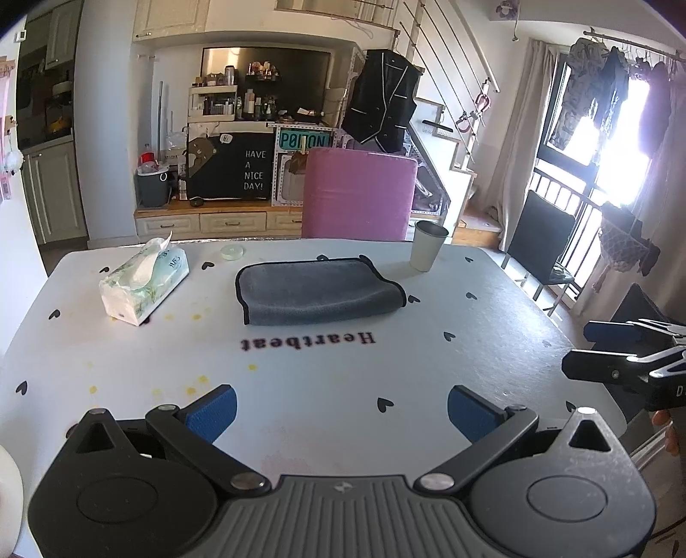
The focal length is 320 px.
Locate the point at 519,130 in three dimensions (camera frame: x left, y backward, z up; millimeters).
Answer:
(-1677, -2333, 1734)

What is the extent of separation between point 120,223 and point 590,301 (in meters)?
3.64

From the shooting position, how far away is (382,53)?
1.51m

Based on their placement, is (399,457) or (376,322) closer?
(399,457)

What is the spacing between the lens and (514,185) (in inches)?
101.63

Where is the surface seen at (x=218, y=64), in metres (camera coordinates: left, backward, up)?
(0.896, -1.663, 1.800)

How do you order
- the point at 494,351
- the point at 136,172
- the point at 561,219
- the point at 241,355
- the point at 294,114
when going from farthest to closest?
the point at 294,114 > the point at 136,172 > the point at 561,219 > the point at 494,351 > the point at 241,355

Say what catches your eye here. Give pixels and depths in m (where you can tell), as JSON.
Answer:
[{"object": "tissue pack", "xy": [144, 279], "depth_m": 0.465}, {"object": "cup", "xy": [427, 251], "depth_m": 0.705}, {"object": "small clear disc", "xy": [232, 251]}, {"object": "pink chair", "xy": [358, 198], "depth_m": 1.966}, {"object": "white table", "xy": [300, 378], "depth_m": 0.449}]

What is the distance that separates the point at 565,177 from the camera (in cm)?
216.0

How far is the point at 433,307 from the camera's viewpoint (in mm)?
636

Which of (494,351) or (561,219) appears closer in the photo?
(494,351)

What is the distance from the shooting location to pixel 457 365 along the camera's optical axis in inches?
20.31

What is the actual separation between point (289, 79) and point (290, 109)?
0.25m

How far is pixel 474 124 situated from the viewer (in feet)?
6.57

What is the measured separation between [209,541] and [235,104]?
7.507 feet

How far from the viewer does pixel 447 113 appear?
1917 mm

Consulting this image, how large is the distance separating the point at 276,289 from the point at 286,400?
23.6 centimetres

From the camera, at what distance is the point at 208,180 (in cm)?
193.6
